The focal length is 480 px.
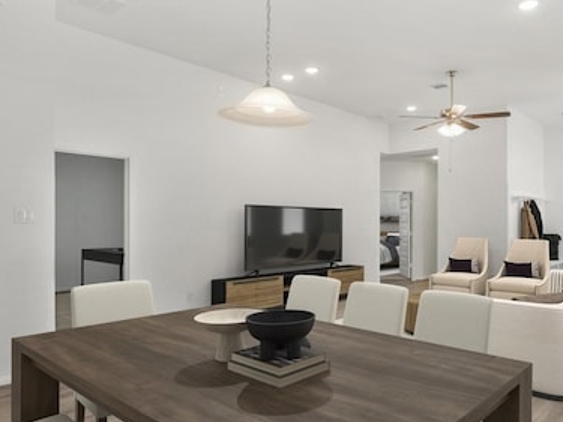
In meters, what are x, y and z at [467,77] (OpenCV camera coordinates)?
(2.29, -1.64, 5.74)

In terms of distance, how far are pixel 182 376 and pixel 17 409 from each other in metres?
1.01

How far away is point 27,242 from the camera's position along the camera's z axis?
3853 millimetres

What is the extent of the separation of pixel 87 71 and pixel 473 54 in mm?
3891

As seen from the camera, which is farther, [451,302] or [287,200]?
[287,200]

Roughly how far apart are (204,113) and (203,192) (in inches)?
36.9

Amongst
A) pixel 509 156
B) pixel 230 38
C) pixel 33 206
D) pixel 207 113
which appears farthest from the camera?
pixel 509 156

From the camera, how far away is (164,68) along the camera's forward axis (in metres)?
5.45

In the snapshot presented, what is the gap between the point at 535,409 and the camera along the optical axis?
2925 millimetres

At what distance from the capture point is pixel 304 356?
1.57m

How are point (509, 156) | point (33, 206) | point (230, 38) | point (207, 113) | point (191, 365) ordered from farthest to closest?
point (509, 156) → point (207, 113) → point (230, 38) → point (33, 206) → point (191, 365)

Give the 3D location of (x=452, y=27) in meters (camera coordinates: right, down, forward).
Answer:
(1.57, -1.68, 4.32)

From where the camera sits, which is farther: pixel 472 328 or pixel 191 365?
pixel 472 328

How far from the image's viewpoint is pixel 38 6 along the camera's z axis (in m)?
3.93

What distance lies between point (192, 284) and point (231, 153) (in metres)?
1.68

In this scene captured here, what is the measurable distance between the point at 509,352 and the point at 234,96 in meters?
4.33

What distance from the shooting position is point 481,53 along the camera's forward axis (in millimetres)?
4924

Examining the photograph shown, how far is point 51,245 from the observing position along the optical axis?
3968 millimetres

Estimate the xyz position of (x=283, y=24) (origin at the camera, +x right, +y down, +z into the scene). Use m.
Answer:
(0.03, -1.68, 4.44)

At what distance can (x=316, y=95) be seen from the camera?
6855 mm

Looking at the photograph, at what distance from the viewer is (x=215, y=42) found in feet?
16.5

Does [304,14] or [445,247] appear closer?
[304,14]

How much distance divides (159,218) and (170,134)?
939 mm
